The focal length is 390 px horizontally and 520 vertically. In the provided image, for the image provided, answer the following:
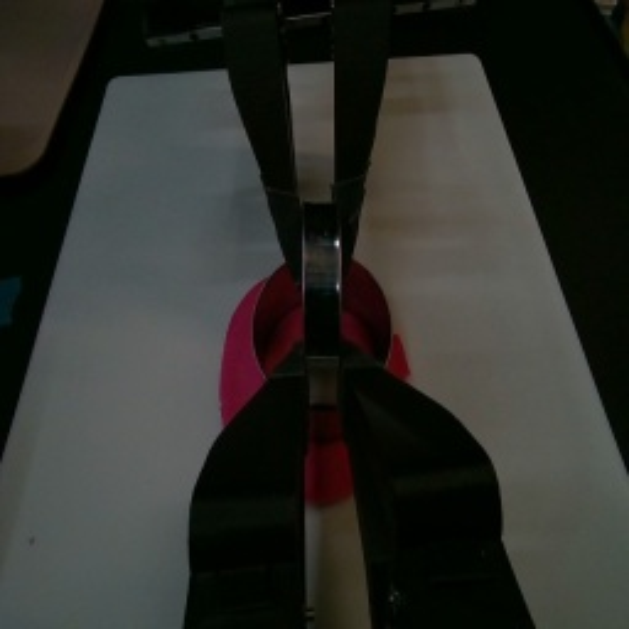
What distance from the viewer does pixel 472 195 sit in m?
0.208

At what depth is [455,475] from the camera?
0.073 metres

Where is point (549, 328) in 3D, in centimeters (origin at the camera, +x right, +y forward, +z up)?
(11.0, 18.0, -0.3)

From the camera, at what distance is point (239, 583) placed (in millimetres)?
69

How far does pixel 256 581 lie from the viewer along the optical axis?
6.9 centimetres

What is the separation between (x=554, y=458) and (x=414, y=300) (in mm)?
77

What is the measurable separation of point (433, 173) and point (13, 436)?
22.2 cm

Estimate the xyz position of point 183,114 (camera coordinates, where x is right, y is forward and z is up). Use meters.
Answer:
(-0.081, 0.230, 0.093)

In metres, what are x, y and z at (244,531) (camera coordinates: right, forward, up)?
(-0.013, 0.070, -0.029)

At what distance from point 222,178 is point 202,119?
0.128 feet

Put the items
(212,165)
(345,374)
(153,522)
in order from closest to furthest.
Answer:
(345,374) < (153,522) < (212,165)

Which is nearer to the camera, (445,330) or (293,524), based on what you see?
(293,524)

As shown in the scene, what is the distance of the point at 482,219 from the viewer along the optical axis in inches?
7.95

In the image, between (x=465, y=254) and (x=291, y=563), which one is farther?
(x=465, y=254)

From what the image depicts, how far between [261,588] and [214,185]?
17.5 cm

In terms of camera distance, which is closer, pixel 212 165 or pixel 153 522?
pixel 153 522

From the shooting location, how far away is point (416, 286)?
7.34 inches

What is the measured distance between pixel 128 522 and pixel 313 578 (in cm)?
7.3

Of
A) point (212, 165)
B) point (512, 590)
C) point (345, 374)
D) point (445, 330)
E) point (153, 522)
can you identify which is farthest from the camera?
point (212, 165)

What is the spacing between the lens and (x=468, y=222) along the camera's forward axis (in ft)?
0.661

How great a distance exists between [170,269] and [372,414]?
13.2 centimetres

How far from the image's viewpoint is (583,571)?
14.3cm

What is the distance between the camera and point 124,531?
146 mm
